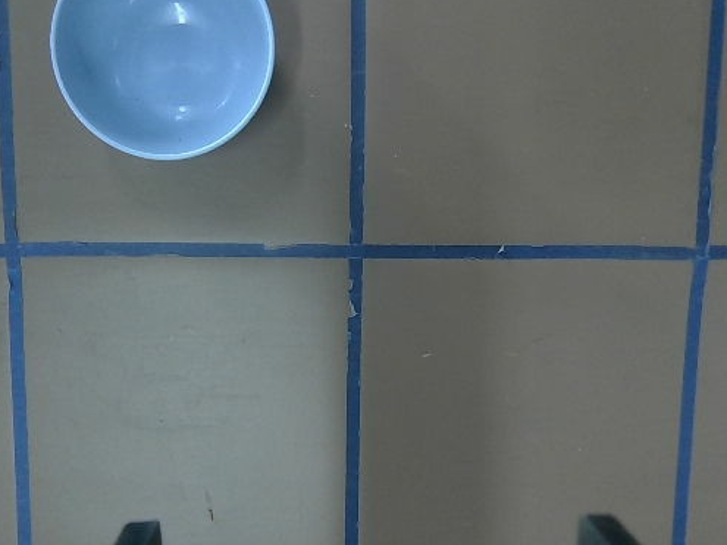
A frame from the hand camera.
[INFO] sideways offset of the small pale powder-blue glossy bowl @ (163,50) from fingertips: Left: 115mm
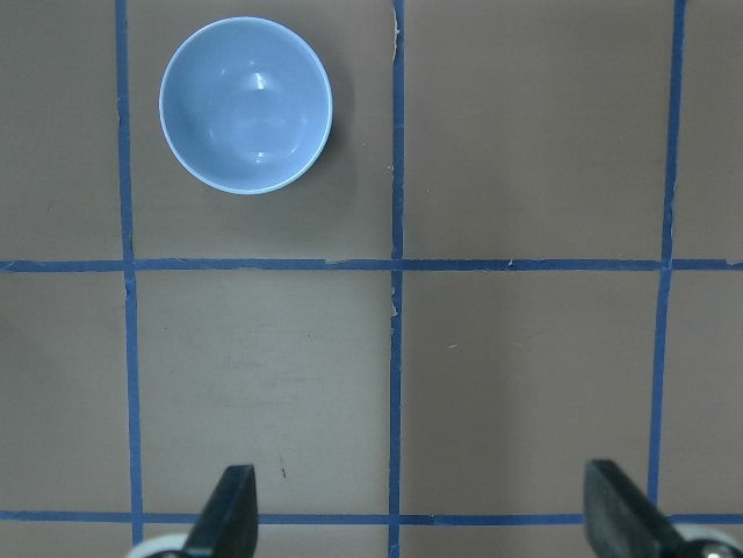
[INFO] sideways offset of the small pale powder-blue glossy bowl @ (246,98) from fingertips: Left: 125mm
